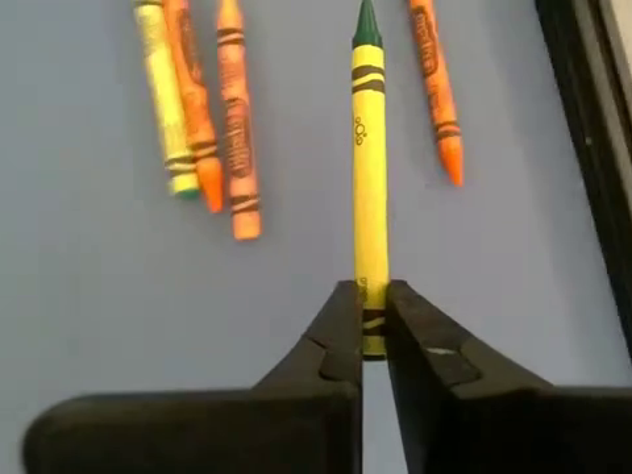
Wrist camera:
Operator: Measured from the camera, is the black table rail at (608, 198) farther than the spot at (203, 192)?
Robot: Yes.
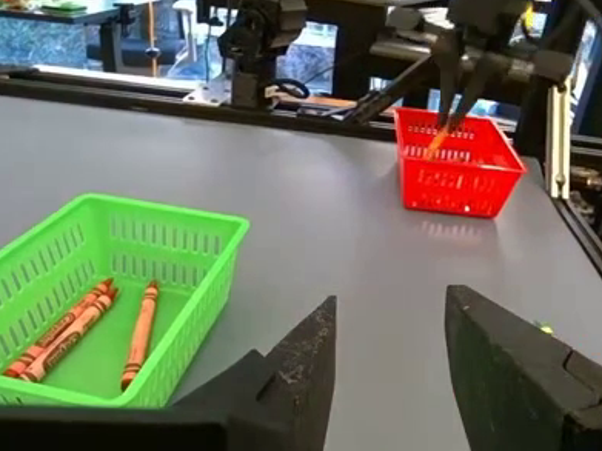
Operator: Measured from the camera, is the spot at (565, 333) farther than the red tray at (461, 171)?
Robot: No.
